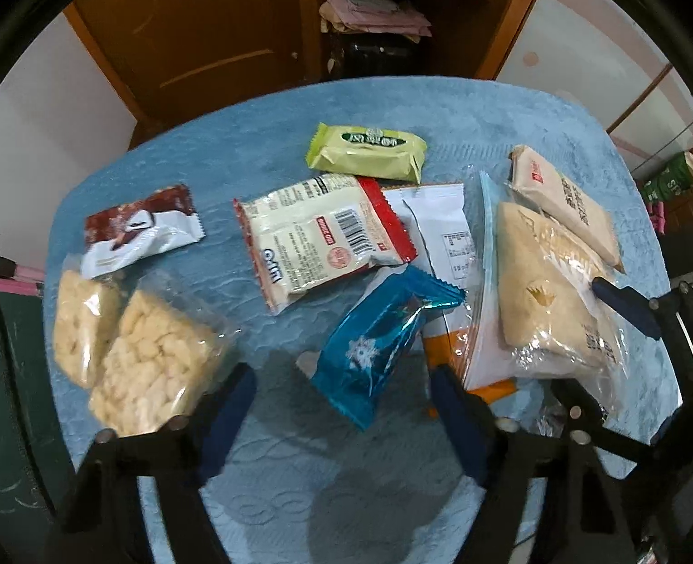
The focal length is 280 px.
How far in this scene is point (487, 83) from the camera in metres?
0.20

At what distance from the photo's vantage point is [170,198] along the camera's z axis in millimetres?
149

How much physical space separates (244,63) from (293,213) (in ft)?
4.13

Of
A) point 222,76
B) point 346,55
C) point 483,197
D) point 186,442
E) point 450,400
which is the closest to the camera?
point 186,442

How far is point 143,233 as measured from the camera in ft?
0.43

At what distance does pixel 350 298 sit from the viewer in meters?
0.15

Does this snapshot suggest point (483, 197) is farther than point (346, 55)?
No

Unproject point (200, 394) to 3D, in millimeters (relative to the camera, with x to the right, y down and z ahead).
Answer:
(-74, 56, 119)

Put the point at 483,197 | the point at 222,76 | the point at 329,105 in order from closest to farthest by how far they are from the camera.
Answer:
1. the point at 483,197
2. the point at 329,105
3. the point at 222,76

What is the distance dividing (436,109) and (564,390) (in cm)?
21.6

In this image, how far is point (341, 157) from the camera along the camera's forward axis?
0.15 m

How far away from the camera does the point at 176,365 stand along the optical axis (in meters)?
0.11

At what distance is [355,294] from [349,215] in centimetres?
4.2

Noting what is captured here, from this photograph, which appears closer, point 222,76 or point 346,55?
point 346,55

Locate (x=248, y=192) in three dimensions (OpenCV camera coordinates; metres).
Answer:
(-0.061, -0.056, 0.160)

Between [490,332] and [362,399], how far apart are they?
0.07 meters

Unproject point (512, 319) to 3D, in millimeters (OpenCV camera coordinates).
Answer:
(79, 17, 115)

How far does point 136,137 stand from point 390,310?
58.13 inches

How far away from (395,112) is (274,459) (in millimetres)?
243

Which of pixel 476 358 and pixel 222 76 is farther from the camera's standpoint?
pixel 222 76

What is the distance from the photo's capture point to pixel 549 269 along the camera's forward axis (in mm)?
121

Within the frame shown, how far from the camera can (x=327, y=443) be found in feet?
0.43

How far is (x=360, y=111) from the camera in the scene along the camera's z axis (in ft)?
0.59
